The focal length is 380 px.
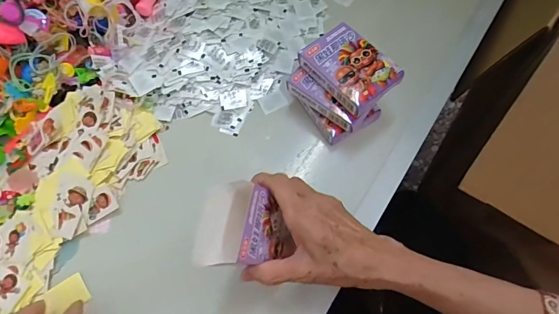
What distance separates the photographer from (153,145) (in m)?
0.449

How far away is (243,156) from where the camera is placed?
45.0 centimetres

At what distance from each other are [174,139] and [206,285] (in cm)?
17.3

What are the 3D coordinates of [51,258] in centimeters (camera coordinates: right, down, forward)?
(-24.2, 10.8, 40.3)

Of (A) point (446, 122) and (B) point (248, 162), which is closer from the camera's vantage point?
(B) point (248, 162)

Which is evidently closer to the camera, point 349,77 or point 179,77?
point 349,77

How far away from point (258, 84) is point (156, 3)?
18.2cm

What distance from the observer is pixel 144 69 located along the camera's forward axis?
466 millimetres

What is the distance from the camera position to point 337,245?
0.313 meters

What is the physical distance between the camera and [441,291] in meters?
0.314

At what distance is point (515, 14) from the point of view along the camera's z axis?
44.0 cm

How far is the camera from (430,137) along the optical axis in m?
1.118

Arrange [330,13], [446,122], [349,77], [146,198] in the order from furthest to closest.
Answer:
[446,122] > [330,13] > [146,198] > [349,77]

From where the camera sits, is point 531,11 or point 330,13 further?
point 330,13

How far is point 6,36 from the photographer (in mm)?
440

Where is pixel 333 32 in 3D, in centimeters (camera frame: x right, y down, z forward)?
(5.9, -13.5, 41.3)

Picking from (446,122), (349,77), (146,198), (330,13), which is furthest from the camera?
(446,122)

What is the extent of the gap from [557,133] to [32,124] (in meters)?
0.546

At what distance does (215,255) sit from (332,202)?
0.371 ft

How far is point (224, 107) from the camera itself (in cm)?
46.3

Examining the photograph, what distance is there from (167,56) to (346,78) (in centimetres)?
22.1

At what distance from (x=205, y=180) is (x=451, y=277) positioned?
0.890 ft

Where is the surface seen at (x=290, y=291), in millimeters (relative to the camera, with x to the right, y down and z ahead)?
(12, 140, 393)
